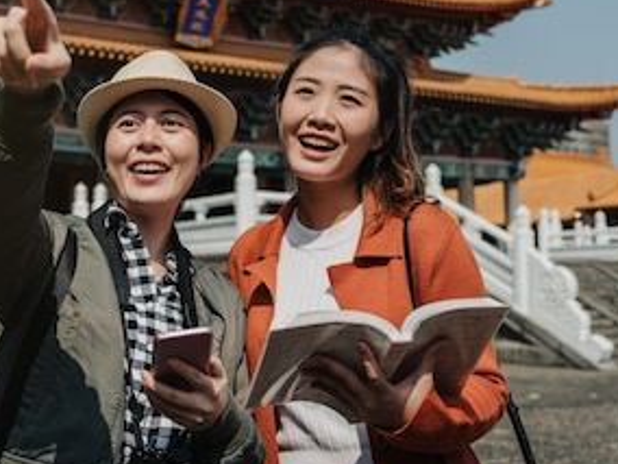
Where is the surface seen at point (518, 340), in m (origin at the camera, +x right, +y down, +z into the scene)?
(2.66, 1.38, 12.90)

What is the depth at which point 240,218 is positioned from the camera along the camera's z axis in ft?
42.3

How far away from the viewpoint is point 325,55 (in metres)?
1.89

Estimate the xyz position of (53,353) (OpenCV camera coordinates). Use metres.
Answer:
(-0.43, 0.20, 1.57)

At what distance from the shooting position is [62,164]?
756 inches

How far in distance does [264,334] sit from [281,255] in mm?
187

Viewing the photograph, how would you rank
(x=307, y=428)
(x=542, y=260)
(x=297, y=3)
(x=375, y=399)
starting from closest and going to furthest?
(x=375, y=399) < (x=307, y=428) < (x=542, y=260) < (x=297, y=3)

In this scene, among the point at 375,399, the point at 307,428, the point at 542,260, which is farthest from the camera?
the point at 542,260

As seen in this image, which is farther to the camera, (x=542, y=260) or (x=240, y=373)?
(x=542, y=260)

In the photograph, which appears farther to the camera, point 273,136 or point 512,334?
point 273,136

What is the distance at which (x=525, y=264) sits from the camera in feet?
42.6

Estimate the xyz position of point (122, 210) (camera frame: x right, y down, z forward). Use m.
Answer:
(-0.34, -0.04, 1.73)

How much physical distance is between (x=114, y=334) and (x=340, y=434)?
46cm

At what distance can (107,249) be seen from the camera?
1.69 metres

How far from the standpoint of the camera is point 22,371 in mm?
1564

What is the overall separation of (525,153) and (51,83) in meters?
22.3

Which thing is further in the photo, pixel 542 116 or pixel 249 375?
pixel 542 116

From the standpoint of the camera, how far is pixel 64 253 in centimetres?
162

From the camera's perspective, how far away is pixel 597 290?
50.4ft

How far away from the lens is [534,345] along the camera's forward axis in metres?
12.6

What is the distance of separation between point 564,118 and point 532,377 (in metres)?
12.3

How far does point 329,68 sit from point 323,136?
139 millimetres

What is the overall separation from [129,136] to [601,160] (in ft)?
156
